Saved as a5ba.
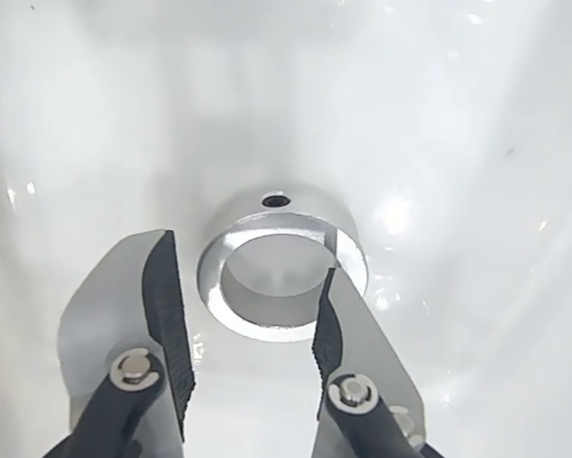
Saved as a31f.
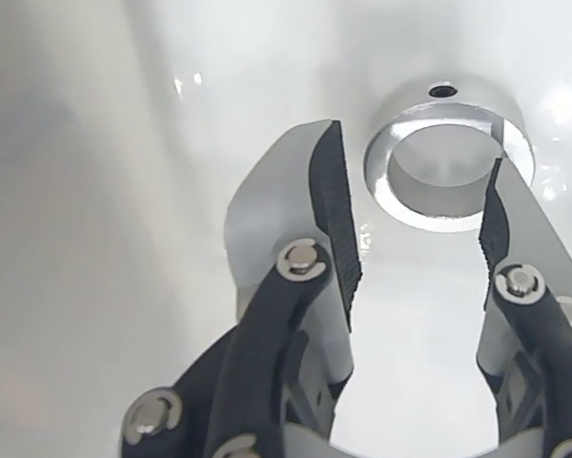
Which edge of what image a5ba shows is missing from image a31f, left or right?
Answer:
right
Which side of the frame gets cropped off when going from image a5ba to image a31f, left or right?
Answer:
right
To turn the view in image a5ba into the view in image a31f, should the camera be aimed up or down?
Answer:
down
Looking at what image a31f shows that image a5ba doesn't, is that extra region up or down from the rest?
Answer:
down
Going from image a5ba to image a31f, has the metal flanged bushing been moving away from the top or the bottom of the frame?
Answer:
the bottom
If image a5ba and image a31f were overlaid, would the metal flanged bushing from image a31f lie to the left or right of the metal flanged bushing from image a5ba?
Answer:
right
